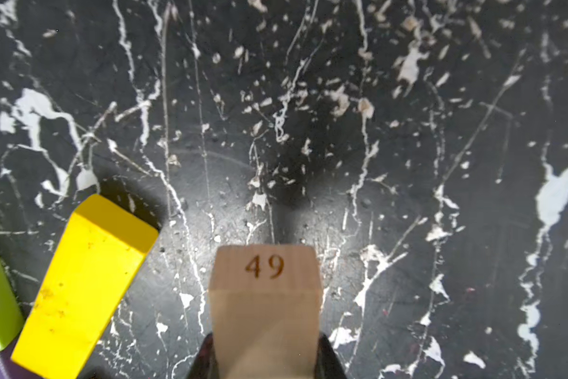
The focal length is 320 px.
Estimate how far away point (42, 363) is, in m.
0.144
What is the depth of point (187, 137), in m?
0.118
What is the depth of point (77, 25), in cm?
10.8
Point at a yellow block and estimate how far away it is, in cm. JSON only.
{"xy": [84, 287], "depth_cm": 12.7}
